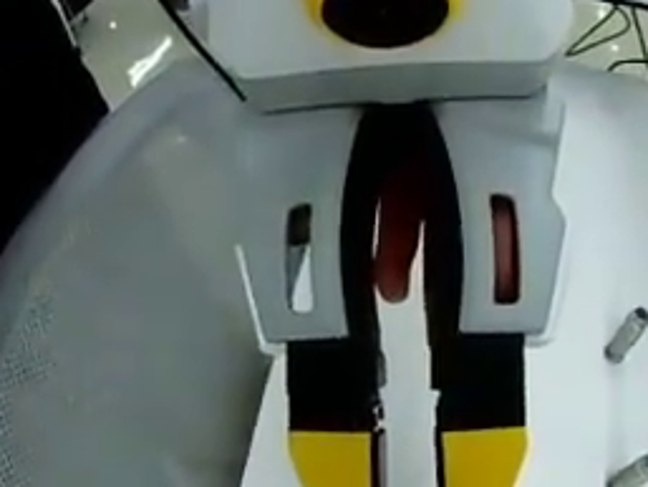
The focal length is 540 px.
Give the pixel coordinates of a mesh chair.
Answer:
[76,457]

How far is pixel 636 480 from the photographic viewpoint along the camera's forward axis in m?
0.244

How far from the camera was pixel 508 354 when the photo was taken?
11.7 cm

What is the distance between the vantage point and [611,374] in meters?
0.328

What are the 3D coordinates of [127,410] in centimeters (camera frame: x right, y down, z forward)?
(-13.2, 10.4, 32.2)

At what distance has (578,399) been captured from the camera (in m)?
0.320

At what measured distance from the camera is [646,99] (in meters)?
0.521

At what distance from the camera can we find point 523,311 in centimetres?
11.8

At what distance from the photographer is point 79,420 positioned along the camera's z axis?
0.936 feet

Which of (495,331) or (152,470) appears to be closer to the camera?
(495,331)

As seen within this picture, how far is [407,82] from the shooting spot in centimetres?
11.8

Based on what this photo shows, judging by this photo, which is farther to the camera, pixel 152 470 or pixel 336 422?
pixel 152 470

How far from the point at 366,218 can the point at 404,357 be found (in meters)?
0.229

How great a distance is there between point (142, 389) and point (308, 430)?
0.813 ft

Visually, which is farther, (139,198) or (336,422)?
(139,198)

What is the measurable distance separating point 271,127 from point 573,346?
0.299 meters

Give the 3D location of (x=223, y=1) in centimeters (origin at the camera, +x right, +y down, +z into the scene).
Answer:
(-2.0, -4.7, 9.4)

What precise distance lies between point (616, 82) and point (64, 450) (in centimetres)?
64.4
